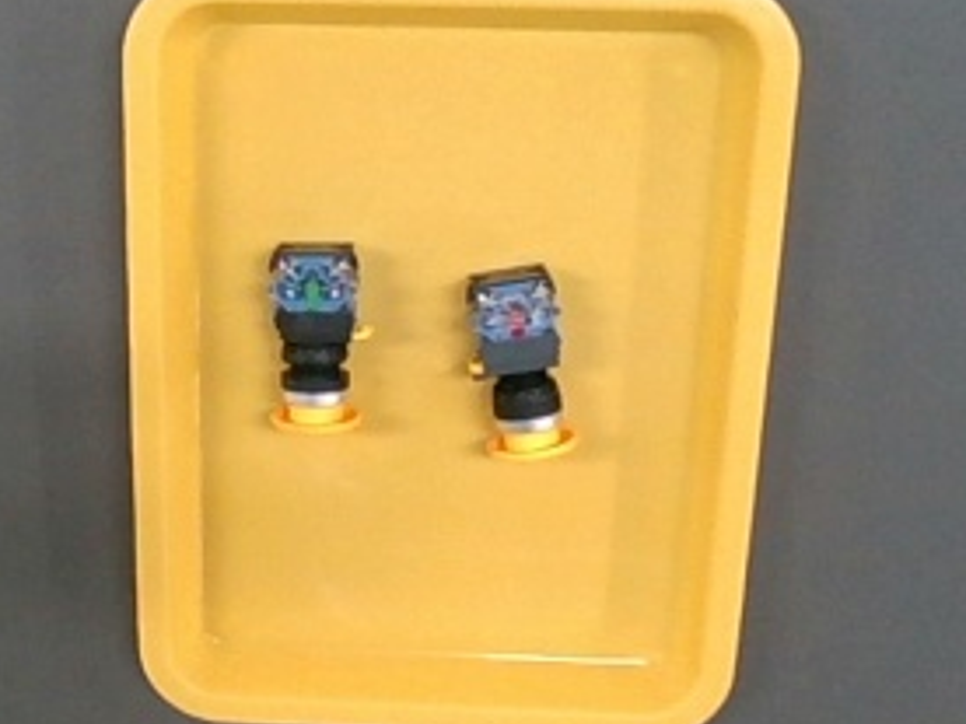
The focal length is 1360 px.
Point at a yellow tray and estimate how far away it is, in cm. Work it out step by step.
Location: (456, 124)
Edge pixels: (135, 347), (769, 359)
Apparent size = sqrt((769 - 135)^2 + (359 - 347)^2) = 634 px
True size: about 26.3 cm
Depth = focal length * true size / apparent size = 1360 * 26.3 / 634 = 56.4 cm
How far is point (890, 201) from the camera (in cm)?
56.3
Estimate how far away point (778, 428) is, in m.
0.593
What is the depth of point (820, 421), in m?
0.590
